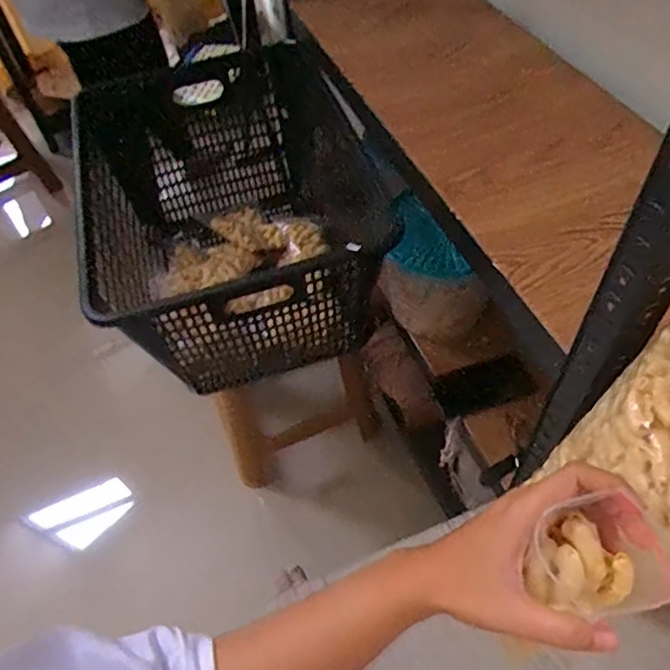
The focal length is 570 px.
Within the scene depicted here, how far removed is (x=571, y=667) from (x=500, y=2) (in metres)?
1.172

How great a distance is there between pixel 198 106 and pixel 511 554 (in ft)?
3.559

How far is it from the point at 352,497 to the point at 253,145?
35.91 inches

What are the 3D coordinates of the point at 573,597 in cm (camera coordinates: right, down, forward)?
(12.8, 14.1, 30.6)

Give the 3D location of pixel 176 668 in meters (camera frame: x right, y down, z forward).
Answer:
(-0.094, 0.198, 0.338)

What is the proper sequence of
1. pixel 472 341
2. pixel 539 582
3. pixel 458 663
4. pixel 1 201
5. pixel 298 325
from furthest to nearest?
pixel 1 201, pixel 472 341, pixel 298 325, pixel 458 663, pixel 539 582

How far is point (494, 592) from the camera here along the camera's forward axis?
0.302 metres

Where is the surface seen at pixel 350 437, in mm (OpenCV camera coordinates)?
(38, 260, 1441)

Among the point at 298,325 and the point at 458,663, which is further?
the point at 298,325

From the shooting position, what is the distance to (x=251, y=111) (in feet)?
4.073

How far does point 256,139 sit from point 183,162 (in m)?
0.174

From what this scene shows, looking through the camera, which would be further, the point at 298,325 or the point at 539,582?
the point at 298,325

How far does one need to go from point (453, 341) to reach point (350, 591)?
27.75 inches

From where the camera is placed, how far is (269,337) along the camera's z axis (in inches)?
34.48

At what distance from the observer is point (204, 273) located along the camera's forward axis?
1031mm

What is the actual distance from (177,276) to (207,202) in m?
0.402

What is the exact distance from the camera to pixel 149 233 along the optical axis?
1.269 m

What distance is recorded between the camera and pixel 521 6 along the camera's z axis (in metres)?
1.148

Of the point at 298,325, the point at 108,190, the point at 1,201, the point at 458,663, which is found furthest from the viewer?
the point at 1,201

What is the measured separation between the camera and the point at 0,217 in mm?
2500

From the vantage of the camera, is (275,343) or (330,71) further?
(330,71)

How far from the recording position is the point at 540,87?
2.754 ft

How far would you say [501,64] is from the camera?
2.904 ft
